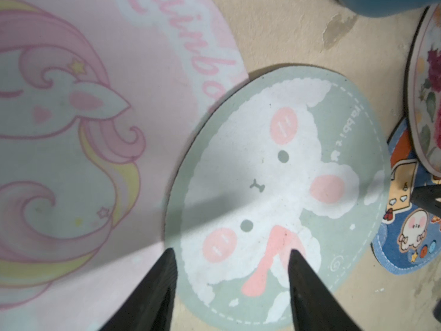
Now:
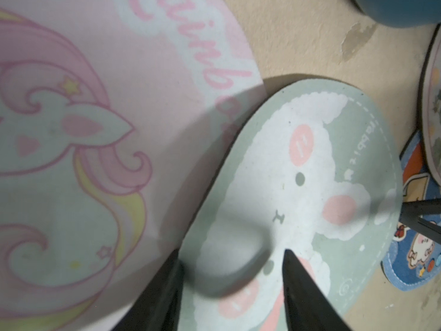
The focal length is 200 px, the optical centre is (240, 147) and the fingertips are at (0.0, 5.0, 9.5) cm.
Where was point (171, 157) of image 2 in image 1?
[162, 132]
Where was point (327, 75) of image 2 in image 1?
[310, 62]
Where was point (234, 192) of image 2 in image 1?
[209, 156]
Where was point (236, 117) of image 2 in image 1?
[218, 99]
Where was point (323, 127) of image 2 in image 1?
[307, 110]
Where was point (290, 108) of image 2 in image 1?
[271, 92]
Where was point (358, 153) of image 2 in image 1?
[344, 135]
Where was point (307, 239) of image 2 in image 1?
[294, 214]
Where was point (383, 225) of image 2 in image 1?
[373, 207]
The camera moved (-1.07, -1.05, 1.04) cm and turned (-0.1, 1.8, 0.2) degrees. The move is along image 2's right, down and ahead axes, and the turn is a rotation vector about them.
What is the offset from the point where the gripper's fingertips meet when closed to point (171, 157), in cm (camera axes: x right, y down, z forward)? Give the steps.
Same point in image 1: (162, 132)
Lens distortion: small
Without the rotation = (162, 132) rotated by (0.1, -1.8, -0.2) degrees = (155, 132)
Shift in y = 132 - 157 = -25 px
Pixels from centre = 132 - 147 = -15 px
Depth = (focal length × move down - pixels from centre × move ahead) / shift = (200 × (-1.05) - (-15) × 1.04) / (-25) = (-210 - (-15.6)) / (-25) = -194.4 / (-25) = 7.8 cm
Right of the camera = (x - centre x) × depth / focal length = (171 - 240) × 7.8 / 200 = -2.7 cm
Down from the camera = (y - centre y) × depth / focal length = (157 - 147) × 7.8 / 200 = 0.4 cm
From the fingertips = (right, down, depth) - fingertips = (-2.7, 0.4, 7.8) - (0.0, 5.0, 9.5) = (-2.7, -4.6, -1.7) cm
Between the fingers? no
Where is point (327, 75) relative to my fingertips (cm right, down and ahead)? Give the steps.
Same point in image 1: (310, 62)
Lens distortion: small
Without the rotation = (310, 62) rotated by (0.1, -1.8, -0.2) degrees = (303, 62)
Shift in x = 303 - 327 = -24 px
Pixels from centre = 303 - 240 = 63 px
Depth = (focal length × move right - pixels from centre × move ahead) / shift = (200 × (-1.07) - 63 × 1.04) / (-24) = (-214 - 65.52) / (-24) = -279.52 / (-24) = 11.6 cm
Right of the camera ≈ 5.1 cm
Down from the camera ≈ -4.0 cm
From the fingertips = (right, down, depth) - fingertips = (5.1, -4.0, 11.6) - (0.0, 5.0, 9.5) = (5.1, -9.0, 2.1) cm
Between the fingers? no
